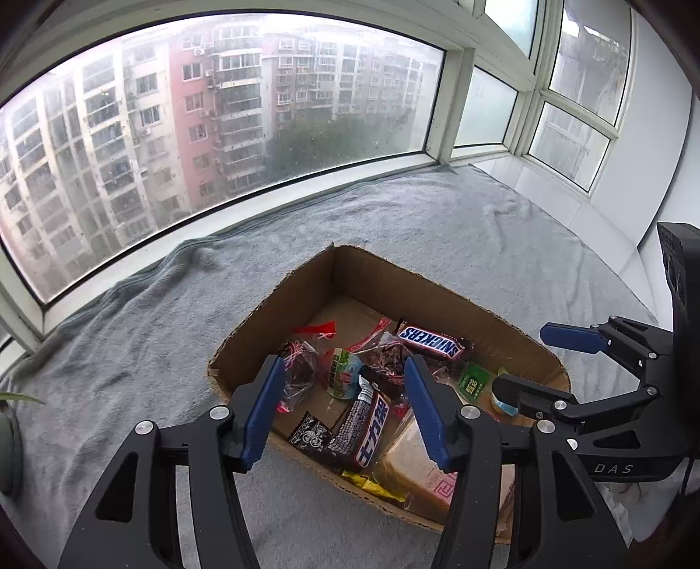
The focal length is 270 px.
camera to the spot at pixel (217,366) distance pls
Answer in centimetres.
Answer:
About 16.5 cm.
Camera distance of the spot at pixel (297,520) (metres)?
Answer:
Somewhere near 0.143 m.
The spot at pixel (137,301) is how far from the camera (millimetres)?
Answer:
The spot at pixel (137,301) sits about 250 mm away.
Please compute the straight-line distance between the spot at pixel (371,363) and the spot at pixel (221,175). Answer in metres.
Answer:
About 0.314 m, straight-line.
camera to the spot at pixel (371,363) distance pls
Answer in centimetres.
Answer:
20.8 cm from the camera.
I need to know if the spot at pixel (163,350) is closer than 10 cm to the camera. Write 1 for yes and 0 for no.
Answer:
0
